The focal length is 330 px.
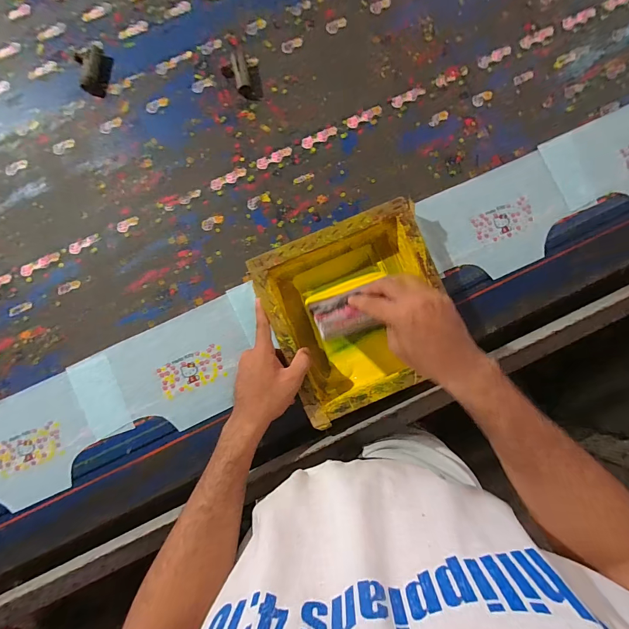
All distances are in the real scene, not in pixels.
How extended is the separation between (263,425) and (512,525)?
26.8cm

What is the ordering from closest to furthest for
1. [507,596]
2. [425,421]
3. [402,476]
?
[507,596] < [402,476] < [425,421]

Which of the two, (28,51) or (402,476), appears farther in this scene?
(28,51)

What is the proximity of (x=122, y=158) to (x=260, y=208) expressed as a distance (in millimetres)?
229

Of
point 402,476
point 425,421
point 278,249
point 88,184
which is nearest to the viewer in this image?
point 402,476

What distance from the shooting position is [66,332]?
0.489 meters

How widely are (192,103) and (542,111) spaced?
1.799 ft

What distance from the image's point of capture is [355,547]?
262mm

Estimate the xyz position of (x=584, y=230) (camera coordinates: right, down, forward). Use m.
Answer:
(0.425, -0.133, 0.522)

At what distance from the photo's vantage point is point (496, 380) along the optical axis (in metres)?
0.340

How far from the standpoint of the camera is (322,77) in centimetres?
52.1

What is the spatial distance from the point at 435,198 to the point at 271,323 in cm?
31.7

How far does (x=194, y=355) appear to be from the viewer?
48.6 cm

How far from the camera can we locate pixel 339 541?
272mm

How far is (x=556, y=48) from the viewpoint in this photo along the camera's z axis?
53.4 cm

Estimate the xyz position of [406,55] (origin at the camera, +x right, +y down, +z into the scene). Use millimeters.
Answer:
(146, -409, 525)

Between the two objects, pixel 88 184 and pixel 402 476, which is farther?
pixel 88 184

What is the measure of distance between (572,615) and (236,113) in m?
0.638

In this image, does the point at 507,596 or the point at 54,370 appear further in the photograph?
the point at 54,370

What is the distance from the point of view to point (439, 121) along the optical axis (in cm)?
52.0

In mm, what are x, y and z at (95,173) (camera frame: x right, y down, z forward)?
(-335, -216, 508)

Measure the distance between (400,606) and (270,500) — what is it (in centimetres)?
19.3

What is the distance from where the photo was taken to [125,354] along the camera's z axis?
481 millimetres
